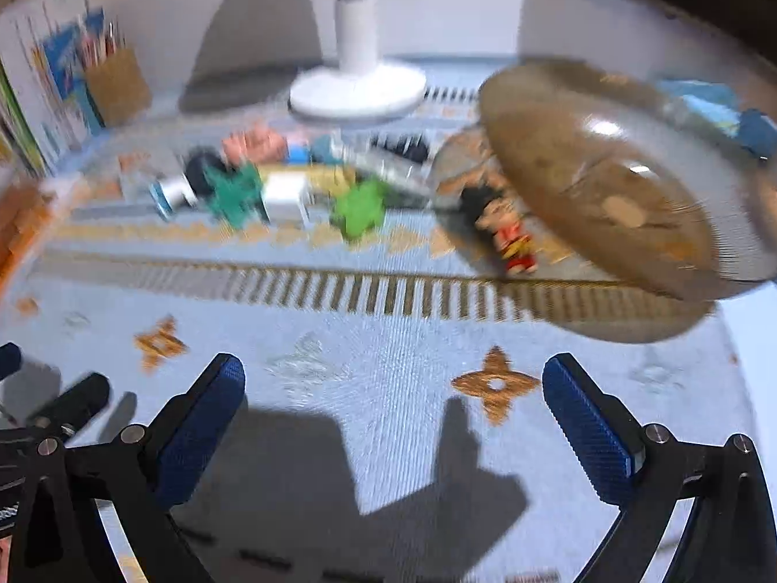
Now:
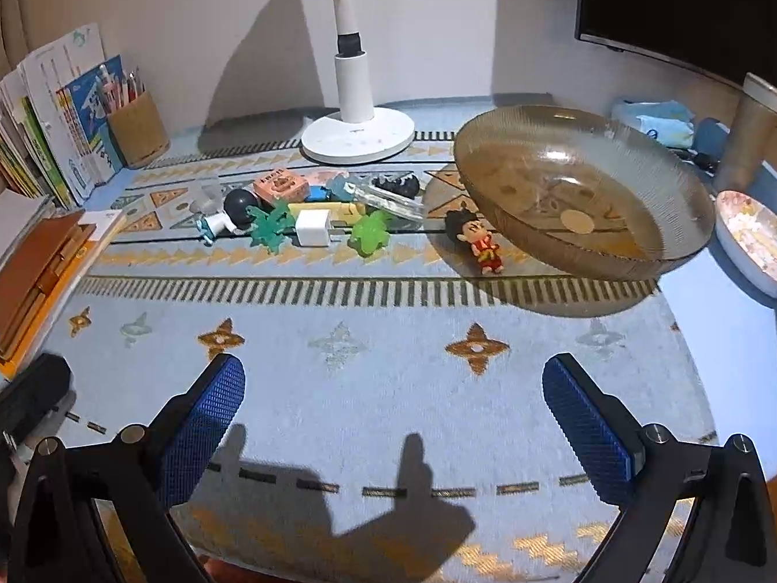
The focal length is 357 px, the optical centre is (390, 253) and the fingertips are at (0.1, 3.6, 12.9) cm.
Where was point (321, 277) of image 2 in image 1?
[291, 267]
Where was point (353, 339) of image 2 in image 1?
[324, 359]
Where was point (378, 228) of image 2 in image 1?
[370, 203]
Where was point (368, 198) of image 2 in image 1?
[360, 163]
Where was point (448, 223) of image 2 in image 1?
[465, 202]
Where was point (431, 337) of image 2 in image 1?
[434, 364]
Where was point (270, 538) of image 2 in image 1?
out of view
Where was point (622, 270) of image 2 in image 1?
[679, 280]
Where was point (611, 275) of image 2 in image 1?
[667, 287]
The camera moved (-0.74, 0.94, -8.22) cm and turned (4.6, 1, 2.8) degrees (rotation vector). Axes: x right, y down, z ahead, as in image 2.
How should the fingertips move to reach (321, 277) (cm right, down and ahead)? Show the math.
Match in image 1: (291, 267)
Lens distortion: small
With the camera's turn undone = (291, 267) rotated by (-4.6, -1, -2.8) degrees = (285, 301)
Parallax in x = 285 - 321 = -36 px
Pixels from centre = 285 - 390 = -105 px
Depth = (focal length * move right - pixels from centre * move ahead) / parallax = (357 * (-0.74) - (-105) * (-8.22)) / (-36) = (-264.18 - 863.1) / (-36) = -1127.28 / (-36) = 31.3 cm
Right of the camera = (x - centre x) * depth / focal length = (321 - 390) * 31.3 / 357 = -6.0 cm
Down from the camera = (y - centre y) * depth / focal length = (277 - 253) * 31.3 / 357 = 2.1 cm
Offset = (right, down, depth) - fingertips = (-6.0, 2.1, 31.3) - (0.1, 3.6, 12.9) = (-6.1, -1.5, 18.4) cm
Between the fingers? no
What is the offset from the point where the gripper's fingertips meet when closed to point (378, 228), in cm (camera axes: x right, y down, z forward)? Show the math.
Match in image 1: (370, 203)
Lens distortion: small
With the camera's turn undone = (370, 203) rotated by (-4.6, -1, -2.8) degrees = (362, 233)
Parallax in x = 362 - 378 = -16 px
Pixels from centre = 362 - 390 = -28 px
Depth = (focal length * move right - pixels from centre * move ahead) / parallax = (357 * (-0.74) - (-28) * (-8.22)) / (-16) = (-264.18 - 230.16) / (-16) = -494.34 / (-16) = 30.9 cm
Right of the camera = (x - centre x) * depth / focal length = (378 - 390) * 30.9 / 357 = -1.0 cm
Down from the camera = (y - centre y) * depth / focal length = (228 - 253) * 30.9 / 357 = -2.2 cm
Offset = (right, down, depth) - fingertips = (-1.0, -2.2, 30.9) - (0.1, 3.6, 12.9) = (-1.1, -5.8, 18.0) cm
Between the fingers? no
